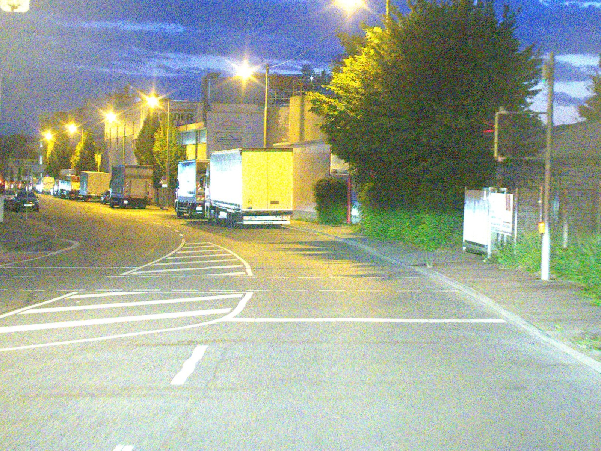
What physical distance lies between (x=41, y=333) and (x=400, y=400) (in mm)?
6516

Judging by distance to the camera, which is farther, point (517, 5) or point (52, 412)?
point (517, 5)

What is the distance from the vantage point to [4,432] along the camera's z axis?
8.73 meters

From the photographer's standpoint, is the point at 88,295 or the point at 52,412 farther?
the point at 88,295

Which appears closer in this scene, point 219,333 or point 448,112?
point 219,333

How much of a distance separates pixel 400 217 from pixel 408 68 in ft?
22.4

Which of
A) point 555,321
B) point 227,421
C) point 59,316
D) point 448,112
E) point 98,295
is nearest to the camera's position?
point 227,421

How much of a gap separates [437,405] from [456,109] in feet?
92.9

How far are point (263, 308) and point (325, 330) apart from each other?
3543 mm

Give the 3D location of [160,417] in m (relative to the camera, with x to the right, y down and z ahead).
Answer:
(-1.02, 1.40, 9.43)

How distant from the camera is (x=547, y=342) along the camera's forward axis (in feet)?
49.8

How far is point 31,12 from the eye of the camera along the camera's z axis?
2457 cm

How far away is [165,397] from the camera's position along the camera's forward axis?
34.8ft

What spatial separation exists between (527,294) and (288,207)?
4254 centimetres

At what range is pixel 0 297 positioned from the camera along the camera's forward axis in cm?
2185

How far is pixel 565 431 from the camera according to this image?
29.9 ft

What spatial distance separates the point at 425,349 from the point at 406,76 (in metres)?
27.1

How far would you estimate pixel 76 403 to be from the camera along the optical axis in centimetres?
999

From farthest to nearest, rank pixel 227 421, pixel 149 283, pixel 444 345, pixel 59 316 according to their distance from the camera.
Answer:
pixel 149 283 → pixel 59 316 → pixel 444 345 → pixel 227 421

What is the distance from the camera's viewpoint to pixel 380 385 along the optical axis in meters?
11.4

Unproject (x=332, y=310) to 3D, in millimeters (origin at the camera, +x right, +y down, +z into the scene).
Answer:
(478, 1278, 19438)

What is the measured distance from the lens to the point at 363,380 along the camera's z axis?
11686mm

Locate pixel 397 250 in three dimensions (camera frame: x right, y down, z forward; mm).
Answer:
(3087, 782, 40912)
